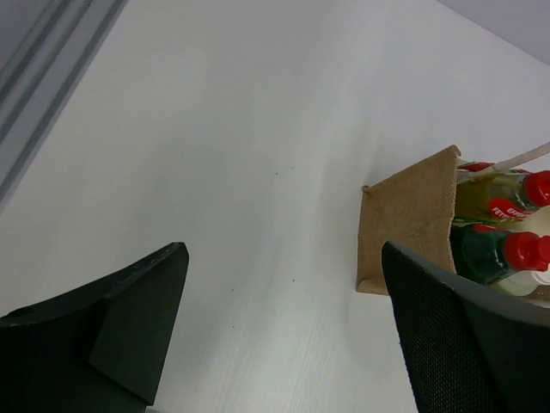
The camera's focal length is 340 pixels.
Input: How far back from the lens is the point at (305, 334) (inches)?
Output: 15.2 inches.
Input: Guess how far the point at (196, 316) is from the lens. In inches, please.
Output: 14.2 inches.
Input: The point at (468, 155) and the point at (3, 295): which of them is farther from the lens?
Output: The point at (468, 155).
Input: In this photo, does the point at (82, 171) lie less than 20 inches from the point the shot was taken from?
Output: Yes.
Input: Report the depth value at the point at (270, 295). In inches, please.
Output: 15.2 inches.
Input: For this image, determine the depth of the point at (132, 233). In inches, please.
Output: 14.2 inches.
